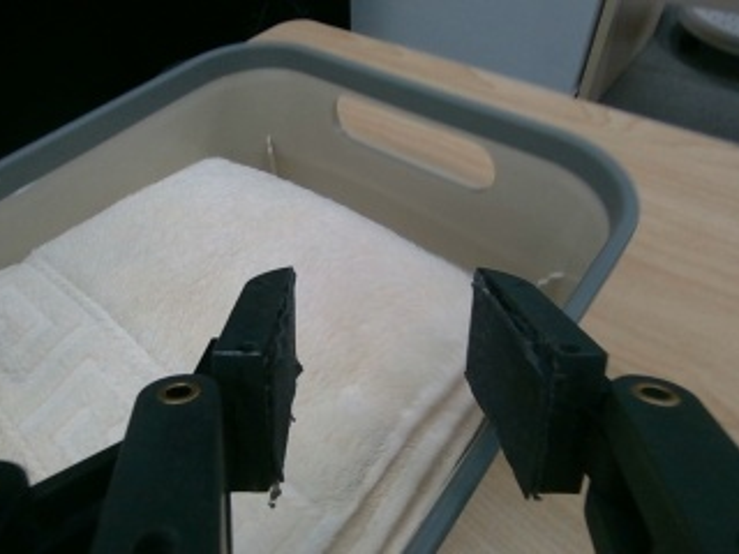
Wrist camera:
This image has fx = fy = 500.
In this picture, how far from the camera is point (652, 405), in cm? A rough figure will do. Answer in a sentence. As far as I can tell, point (652, 405) is 7cm from the camera.
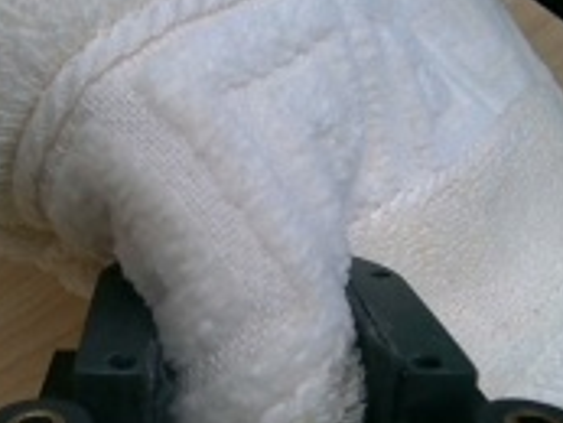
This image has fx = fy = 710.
In this picture, how far from the camera is point (99, 17), in cm? A rough figure will do. Answer in a sentence. As far as I can tell, point (99, 17) is 8cm from the camera.
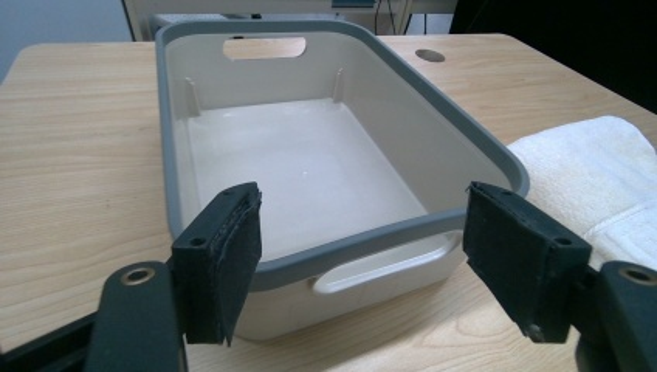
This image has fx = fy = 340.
In this picture, how far from the camera is point (337, 165), in cm? A rough figure will do. Answer in a sentence. As far as I can tell, point (337, 165) is 31cm from the camera.
